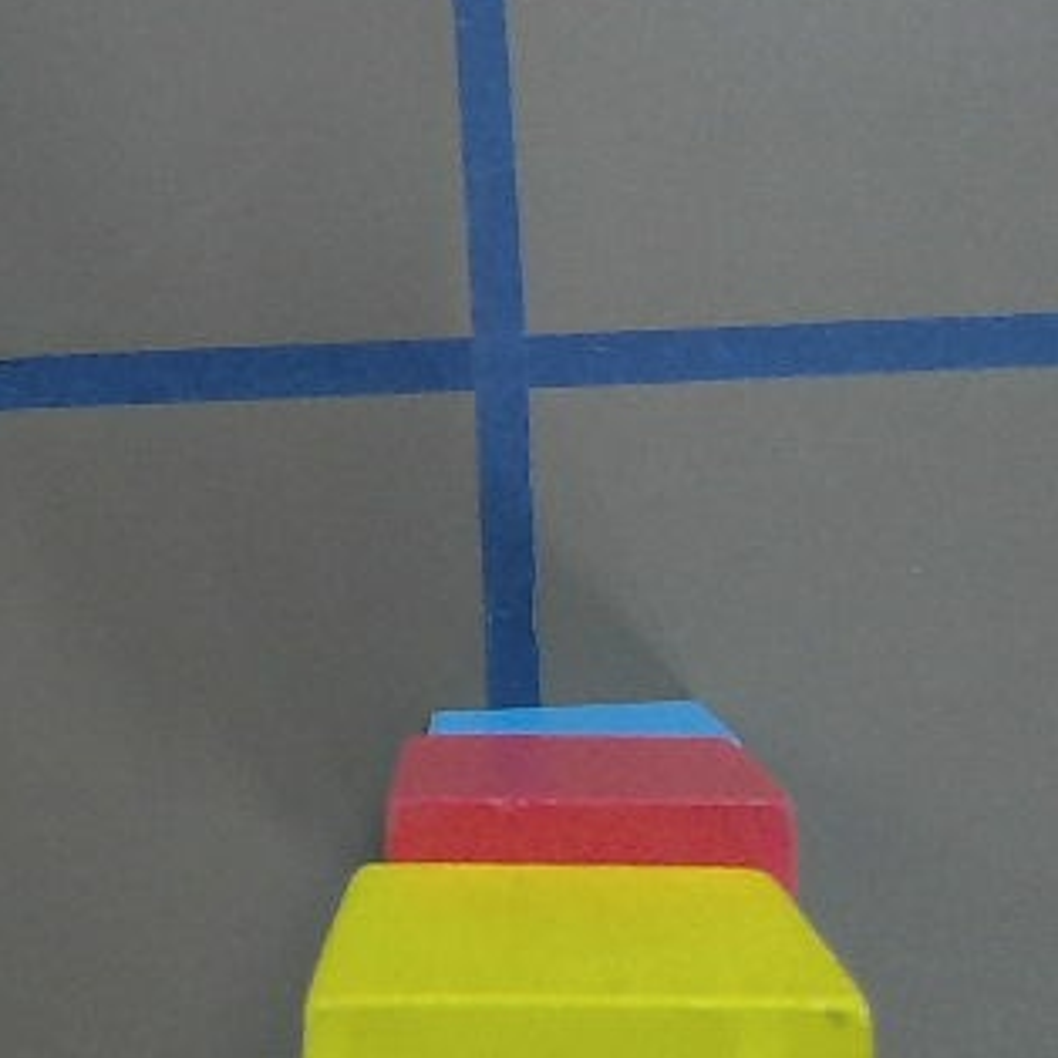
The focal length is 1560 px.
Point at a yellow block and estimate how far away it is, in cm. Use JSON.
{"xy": [493, 1002], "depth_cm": 15.6}
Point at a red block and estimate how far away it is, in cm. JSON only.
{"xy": [493, 800], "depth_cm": 21.0}
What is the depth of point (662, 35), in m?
0.299
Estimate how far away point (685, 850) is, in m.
0.211
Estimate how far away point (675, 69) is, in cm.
29.8
